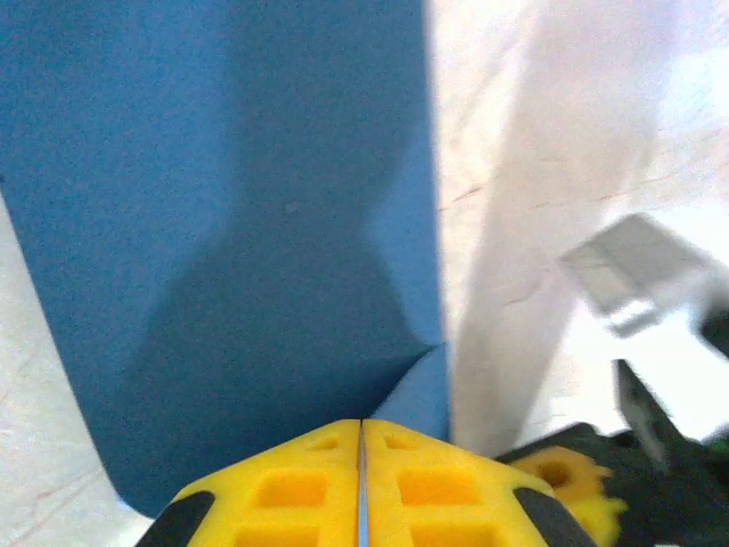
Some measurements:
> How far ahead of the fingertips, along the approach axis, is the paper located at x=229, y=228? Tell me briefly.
2.1 centimeters ahead.
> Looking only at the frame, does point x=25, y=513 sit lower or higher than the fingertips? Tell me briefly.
Point x=25, y=513 is lower in the frame.
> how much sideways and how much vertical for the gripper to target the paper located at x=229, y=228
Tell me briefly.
Jog 2.8 centimeters left and 4.0 centimeters up.
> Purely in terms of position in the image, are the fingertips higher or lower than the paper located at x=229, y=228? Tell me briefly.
The fingertips are lower in the image.
